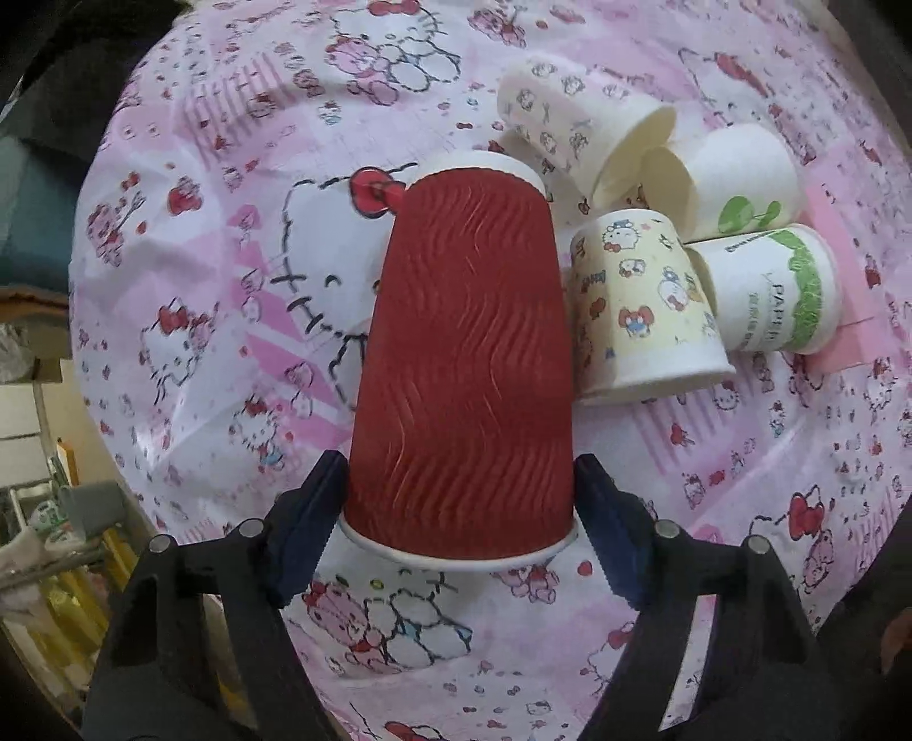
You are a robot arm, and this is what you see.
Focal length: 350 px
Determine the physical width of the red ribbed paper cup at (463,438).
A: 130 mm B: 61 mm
B
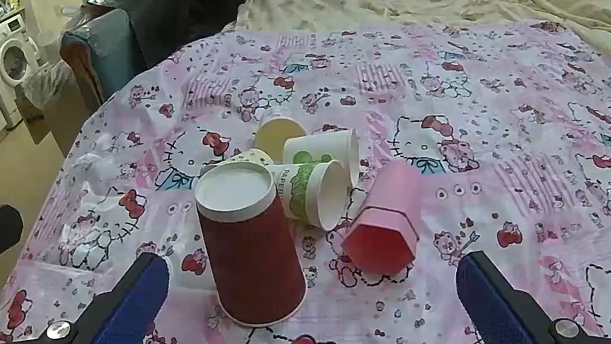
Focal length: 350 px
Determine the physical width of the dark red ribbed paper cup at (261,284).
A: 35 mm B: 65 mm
B
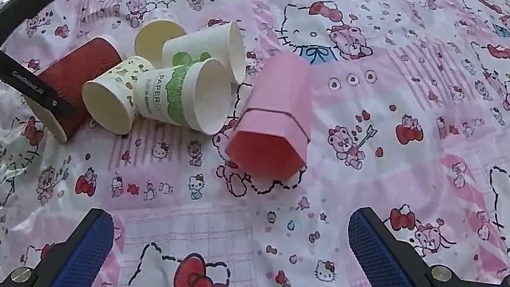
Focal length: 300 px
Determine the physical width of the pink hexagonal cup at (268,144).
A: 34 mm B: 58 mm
B
